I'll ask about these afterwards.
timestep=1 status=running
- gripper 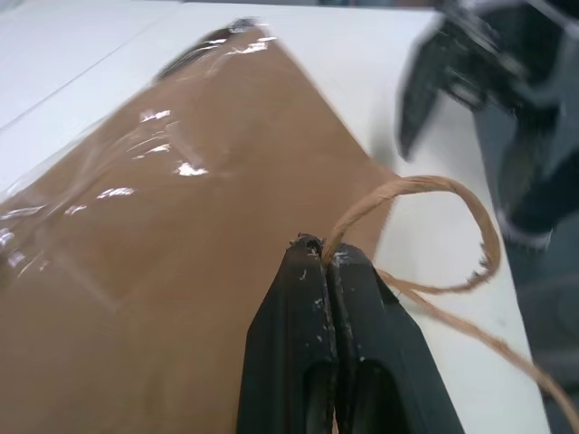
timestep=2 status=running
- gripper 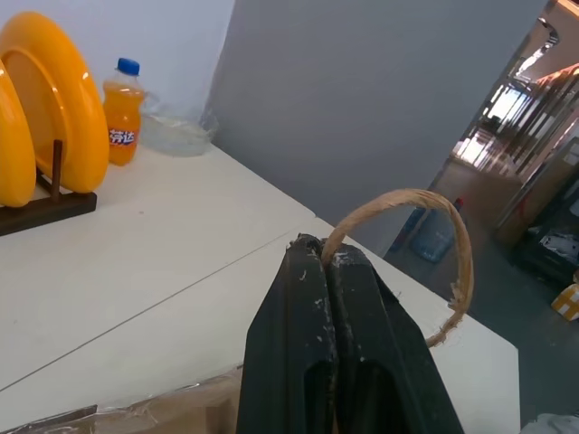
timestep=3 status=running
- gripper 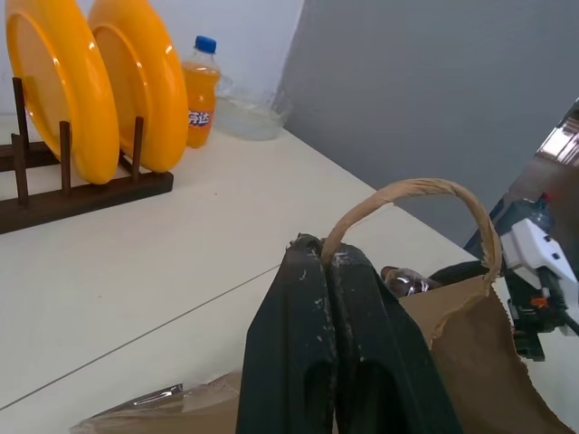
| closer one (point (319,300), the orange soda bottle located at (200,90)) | point (319,300) |
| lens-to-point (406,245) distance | 506 mm |
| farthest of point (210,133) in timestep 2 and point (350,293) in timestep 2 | point (210,133) in timestep 2 |
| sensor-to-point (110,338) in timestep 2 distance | 307 mm |
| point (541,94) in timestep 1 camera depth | 173 mm |
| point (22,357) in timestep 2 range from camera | 269 mm |
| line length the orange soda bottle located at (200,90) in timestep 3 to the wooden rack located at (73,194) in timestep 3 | 217 mm |
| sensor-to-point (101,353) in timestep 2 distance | 294 mm |
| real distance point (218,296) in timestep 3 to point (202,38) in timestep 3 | 331 mm |
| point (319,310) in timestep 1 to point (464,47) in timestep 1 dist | 173 mm |
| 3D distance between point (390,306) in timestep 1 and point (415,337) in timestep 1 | 7 mm |
